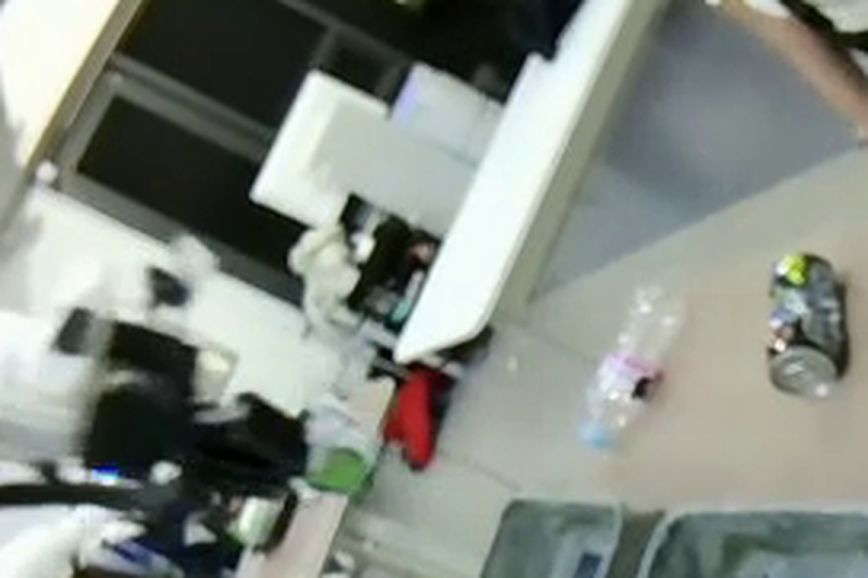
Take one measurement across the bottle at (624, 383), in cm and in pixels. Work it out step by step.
Real size ≈ 17.1 cm
Opposite edges: (594, 444), (669, 293)
Size in the image = √((669 - 594)² + (444 - 293)²) = 169 px
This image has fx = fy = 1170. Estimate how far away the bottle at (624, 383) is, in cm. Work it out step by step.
Distance = focal length × real size / size in the image = 1170 × 17.1 / 169 = 118.4 cm
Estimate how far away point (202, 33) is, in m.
5.623
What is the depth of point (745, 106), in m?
3.638
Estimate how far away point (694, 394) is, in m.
1.077
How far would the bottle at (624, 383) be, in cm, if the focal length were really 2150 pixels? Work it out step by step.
Distance = focal length × real size / size in the image = 2150 × 17.1 / 169 = 217.5 cm
